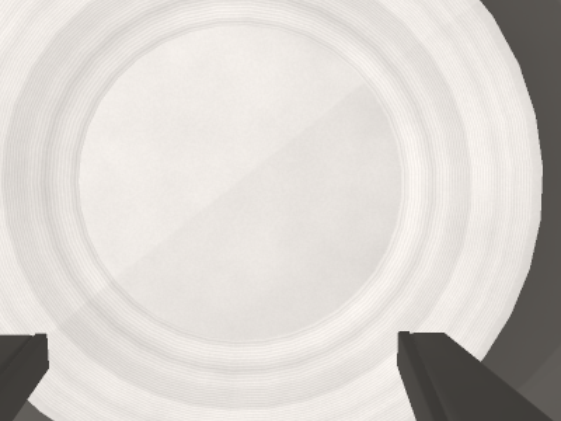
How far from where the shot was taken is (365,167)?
0.238m

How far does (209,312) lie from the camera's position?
9.87 inches

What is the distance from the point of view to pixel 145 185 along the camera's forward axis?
24.0 cm

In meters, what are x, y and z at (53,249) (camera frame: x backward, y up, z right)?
(-0.240, -0.012, -0.072)

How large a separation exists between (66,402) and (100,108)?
0.307 ft

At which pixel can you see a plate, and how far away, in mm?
(232, 173), 239 mm

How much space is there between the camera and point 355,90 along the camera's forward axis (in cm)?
23.2

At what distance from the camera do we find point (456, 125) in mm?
226

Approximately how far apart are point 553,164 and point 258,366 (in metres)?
0.120

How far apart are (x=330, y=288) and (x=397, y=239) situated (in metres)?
0.028

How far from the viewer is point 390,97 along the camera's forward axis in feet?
0.757

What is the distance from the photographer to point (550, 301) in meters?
0.254

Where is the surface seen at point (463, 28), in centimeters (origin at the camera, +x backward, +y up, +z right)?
(-21.1, 5.3, 5.3)

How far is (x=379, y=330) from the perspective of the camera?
9.70 inches
